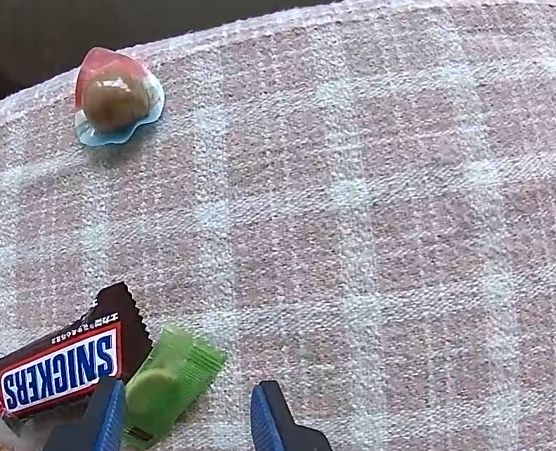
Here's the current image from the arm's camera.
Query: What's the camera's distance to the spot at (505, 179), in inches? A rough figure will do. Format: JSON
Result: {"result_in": 5}
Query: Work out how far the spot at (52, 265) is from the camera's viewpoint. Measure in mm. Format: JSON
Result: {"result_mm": 160}
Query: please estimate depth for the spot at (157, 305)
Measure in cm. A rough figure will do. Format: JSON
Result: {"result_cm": 15}
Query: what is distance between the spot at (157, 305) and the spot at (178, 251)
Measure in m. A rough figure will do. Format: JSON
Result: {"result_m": 0.02}
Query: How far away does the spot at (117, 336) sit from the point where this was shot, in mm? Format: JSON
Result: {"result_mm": 136}
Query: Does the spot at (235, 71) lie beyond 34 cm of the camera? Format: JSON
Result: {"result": false}
